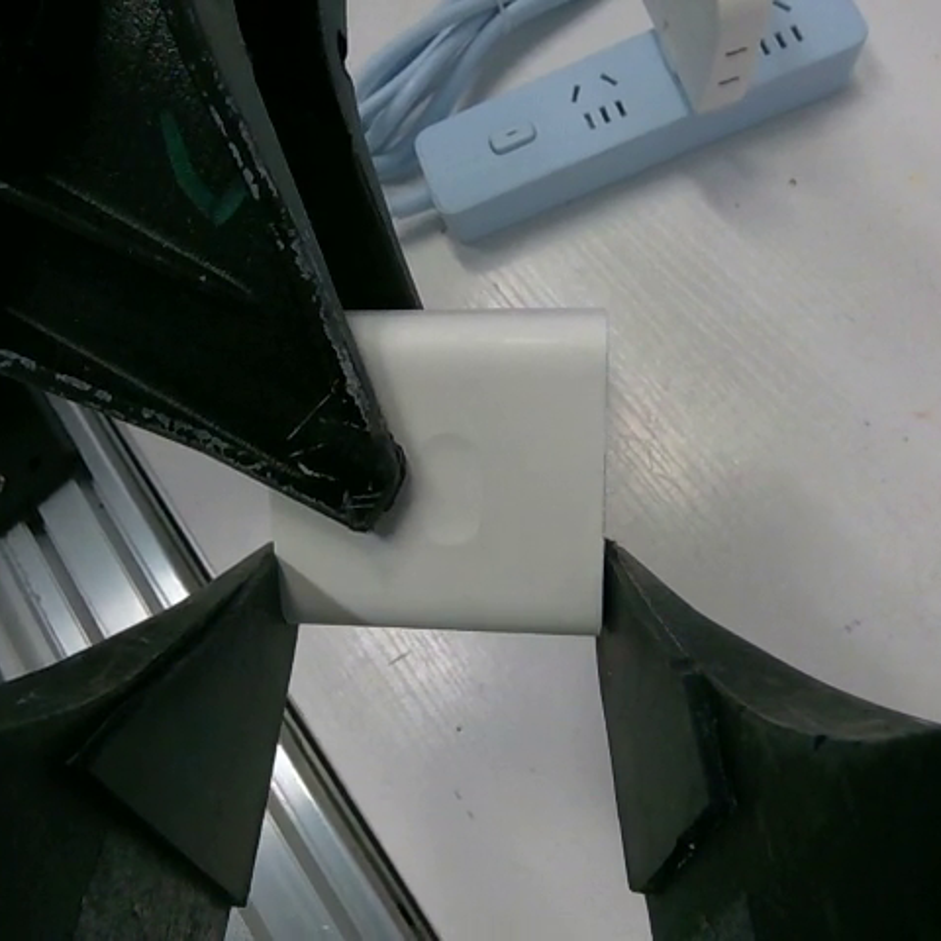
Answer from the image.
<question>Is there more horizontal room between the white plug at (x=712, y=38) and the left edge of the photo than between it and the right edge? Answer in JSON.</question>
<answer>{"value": "yes"}</answer>
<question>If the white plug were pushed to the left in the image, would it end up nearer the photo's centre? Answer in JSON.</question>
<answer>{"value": "yes"}</answer>
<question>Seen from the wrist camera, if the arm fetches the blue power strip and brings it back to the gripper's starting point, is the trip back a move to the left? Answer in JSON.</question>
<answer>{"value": "yes"}</answer>
